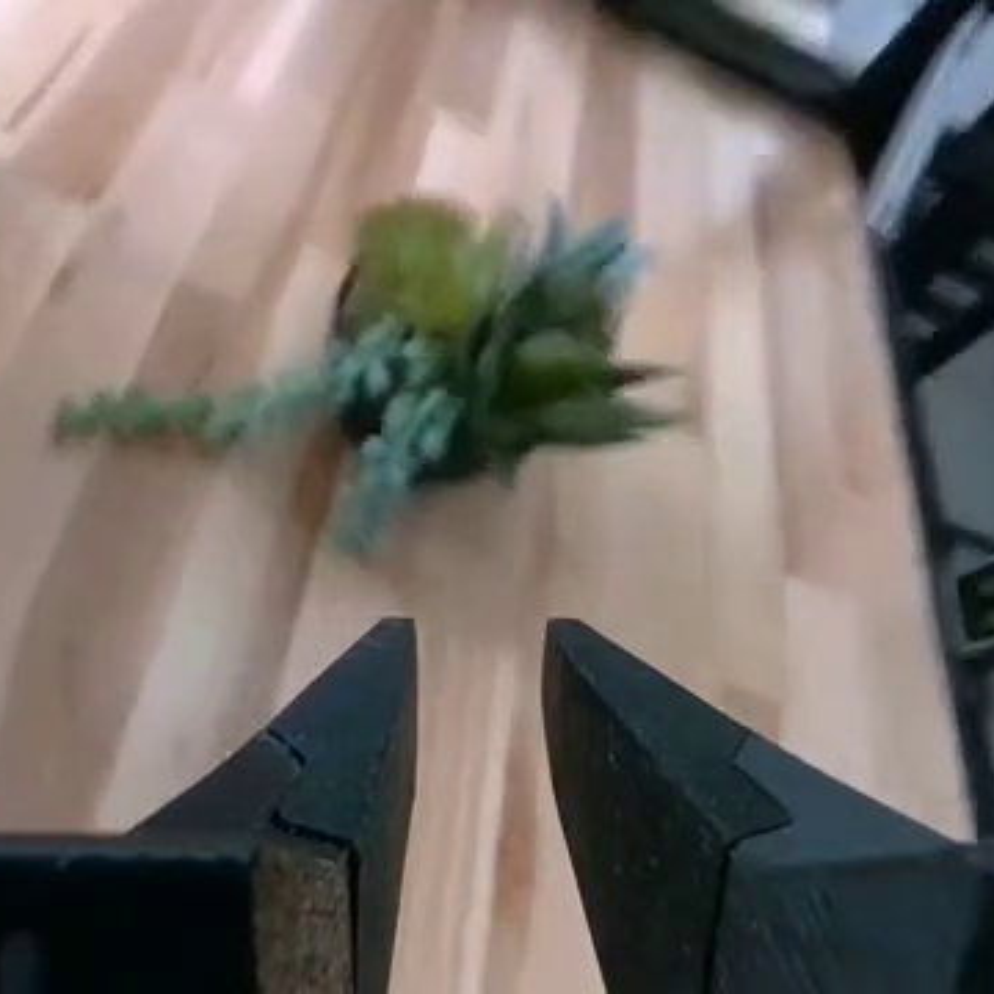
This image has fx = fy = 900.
end effector tip to the small potted succulent near (468, 374) distance	8.0 in
